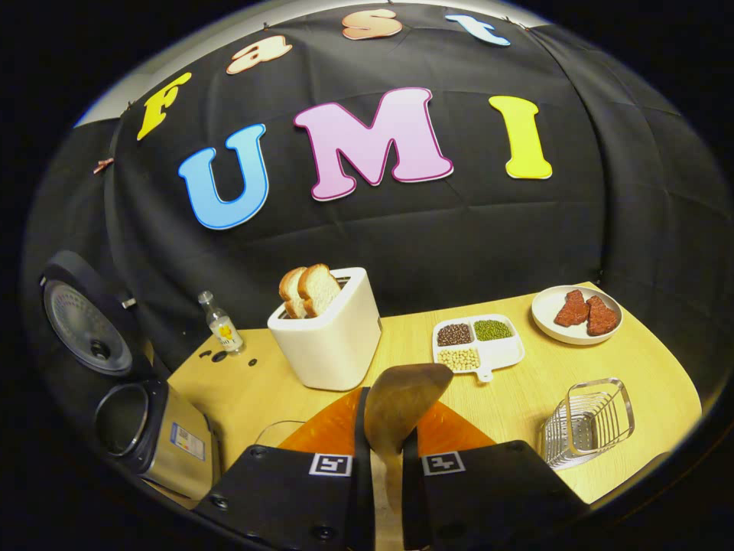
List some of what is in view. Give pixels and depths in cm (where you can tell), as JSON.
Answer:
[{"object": "white toaster", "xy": [328, 337], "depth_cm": 32.6}, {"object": "cooker", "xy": [149, 428]}, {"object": "wire chopstick holder", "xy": [587, 421]}, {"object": "spoon", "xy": [403, 405], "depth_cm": 8.2}, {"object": "small bottle", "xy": [221, 323], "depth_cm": 52.1}]

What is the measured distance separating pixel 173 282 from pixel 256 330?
36.7 cm

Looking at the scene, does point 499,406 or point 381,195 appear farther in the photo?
point 381,195

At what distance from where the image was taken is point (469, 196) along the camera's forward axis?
55.1 centimetres

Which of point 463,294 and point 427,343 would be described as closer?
point 427,343

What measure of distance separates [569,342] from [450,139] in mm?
572

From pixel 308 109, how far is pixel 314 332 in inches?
22.99

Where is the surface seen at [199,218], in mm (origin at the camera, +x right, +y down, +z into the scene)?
(-504, -195, 587)

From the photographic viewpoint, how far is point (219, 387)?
422 mm

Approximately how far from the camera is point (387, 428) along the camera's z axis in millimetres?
77

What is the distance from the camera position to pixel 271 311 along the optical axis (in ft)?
2.279

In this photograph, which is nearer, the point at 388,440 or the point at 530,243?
the point at 388,440

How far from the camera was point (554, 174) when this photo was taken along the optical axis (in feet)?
1.657

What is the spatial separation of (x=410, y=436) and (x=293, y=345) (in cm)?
29.3

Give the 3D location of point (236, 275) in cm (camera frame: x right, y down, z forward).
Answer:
(-38.8, -0.4, 65.5)

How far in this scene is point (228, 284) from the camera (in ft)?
2.196

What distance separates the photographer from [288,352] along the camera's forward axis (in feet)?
1.162

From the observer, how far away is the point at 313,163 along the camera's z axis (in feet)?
1.739
